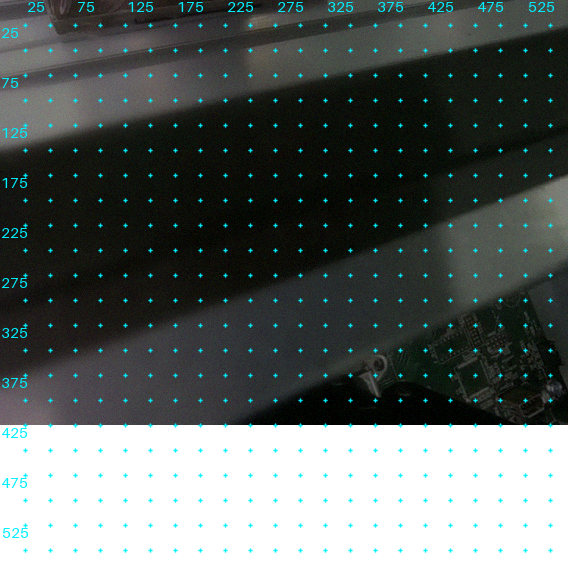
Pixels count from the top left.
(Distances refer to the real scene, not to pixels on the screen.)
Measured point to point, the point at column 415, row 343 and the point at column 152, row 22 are 22.1 centimetres apart.
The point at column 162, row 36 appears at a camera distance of 21.1 centimetres.
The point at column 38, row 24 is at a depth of 19.6 centimetres.
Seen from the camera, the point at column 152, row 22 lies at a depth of 21.1 centimetres.
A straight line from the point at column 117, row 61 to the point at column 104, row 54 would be 0.7 centimetres long.
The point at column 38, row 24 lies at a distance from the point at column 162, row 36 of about 6.2 centimetres.
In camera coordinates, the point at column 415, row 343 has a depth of 18.7 centimetres.
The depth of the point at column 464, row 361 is 19.1 centimetres.
